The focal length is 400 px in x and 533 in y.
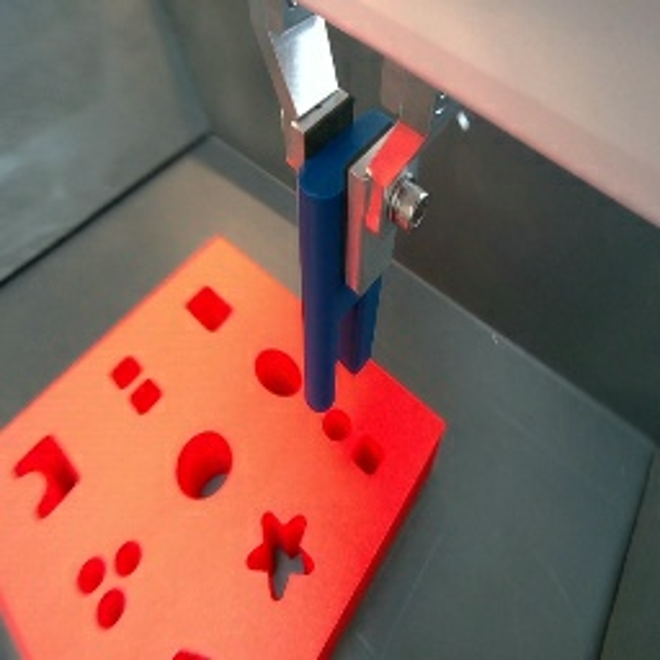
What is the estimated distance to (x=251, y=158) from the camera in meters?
0.498

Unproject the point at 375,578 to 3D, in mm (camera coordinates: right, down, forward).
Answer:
(35, 125, 267)

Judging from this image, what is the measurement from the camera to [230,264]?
343 mm

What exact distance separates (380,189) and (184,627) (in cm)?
19.9

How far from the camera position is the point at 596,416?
0.322 m

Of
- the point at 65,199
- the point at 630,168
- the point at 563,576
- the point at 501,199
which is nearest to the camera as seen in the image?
the point at 630,168

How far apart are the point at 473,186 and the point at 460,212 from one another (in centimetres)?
2.1

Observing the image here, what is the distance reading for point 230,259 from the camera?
34.6 cm

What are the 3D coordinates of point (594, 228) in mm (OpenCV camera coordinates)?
(195, -55, 287)

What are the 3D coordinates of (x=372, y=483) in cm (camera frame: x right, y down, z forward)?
(3.1, 7.1, 24.8)

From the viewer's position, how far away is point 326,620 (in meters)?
0.212

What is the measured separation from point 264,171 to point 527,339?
324 millimetres

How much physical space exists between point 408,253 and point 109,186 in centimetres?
34.3

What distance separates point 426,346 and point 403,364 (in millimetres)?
27

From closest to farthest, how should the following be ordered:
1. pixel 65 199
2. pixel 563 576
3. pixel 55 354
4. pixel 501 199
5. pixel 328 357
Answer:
pixel 328 357, pixel 563 576, pixel 501 199, pixel 55 354, pixel 65 199

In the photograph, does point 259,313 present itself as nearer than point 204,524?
No

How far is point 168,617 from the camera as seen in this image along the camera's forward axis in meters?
0.214

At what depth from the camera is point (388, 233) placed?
0.127 meters

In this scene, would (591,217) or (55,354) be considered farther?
(55,354)

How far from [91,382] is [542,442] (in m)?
0.341

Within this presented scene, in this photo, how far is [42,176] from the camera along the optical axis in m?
0.426

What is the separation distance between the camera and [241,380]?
0.285m

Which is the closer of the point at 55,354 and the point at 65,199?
the point at 55,354
